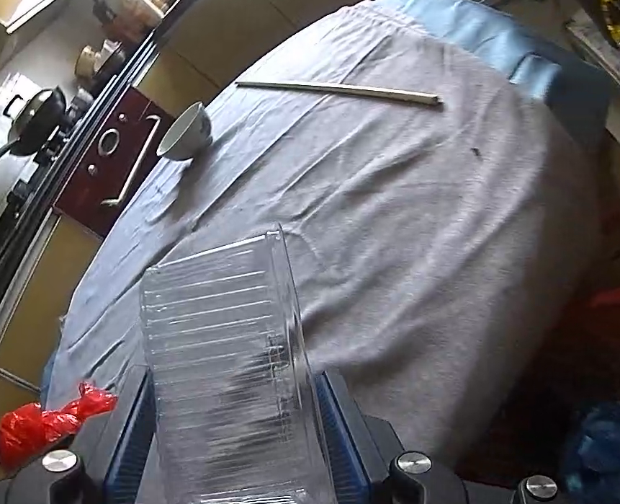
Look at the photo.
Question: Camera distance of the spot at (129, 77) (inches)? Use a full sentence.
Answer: The spot at (129, 77) appears at a camera distance of 52.7 inches.

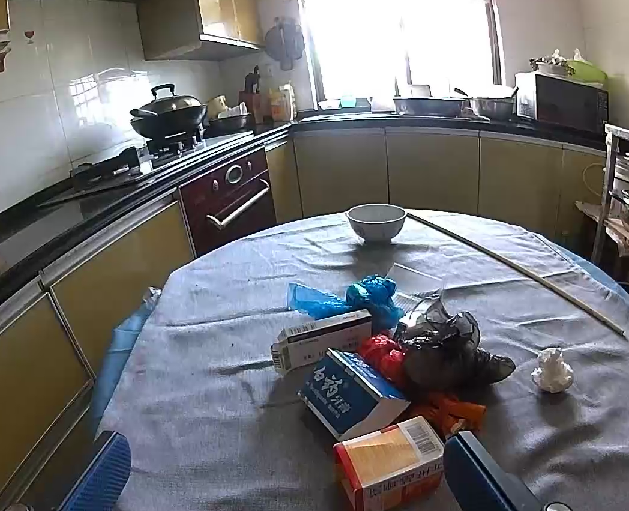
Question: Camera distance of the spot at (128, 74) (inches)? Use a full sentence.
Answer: The spot at (128, 74) appears at a camera distance of 52.9 inches.

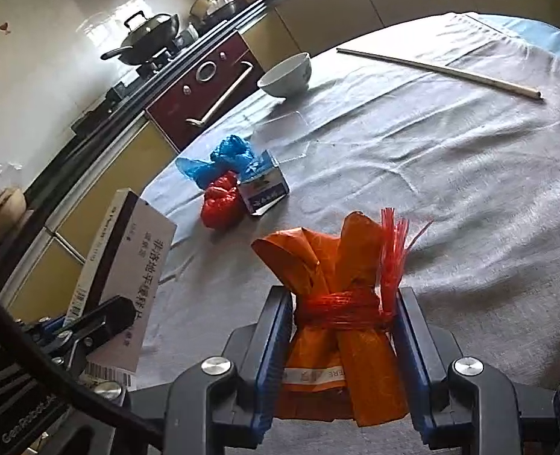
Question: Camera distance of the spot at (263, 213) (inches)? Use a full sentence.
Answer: The spot at (263, 213) appears at a camera distance of 17.7 inches.

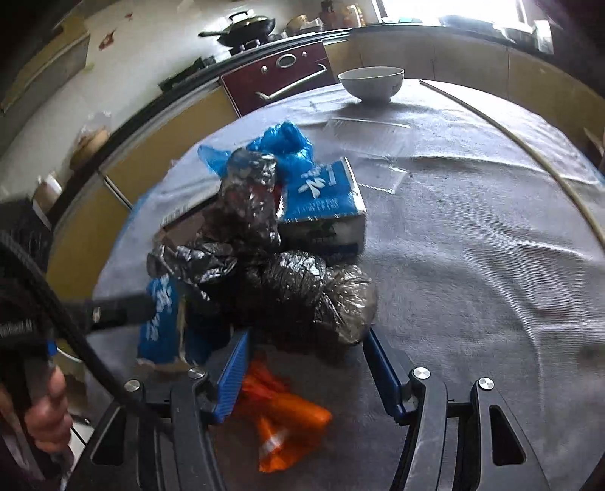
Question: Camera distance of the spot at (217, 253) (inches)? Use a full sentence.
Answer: The spot at (217, 253) appears at a camera distance of 4.8 inches.

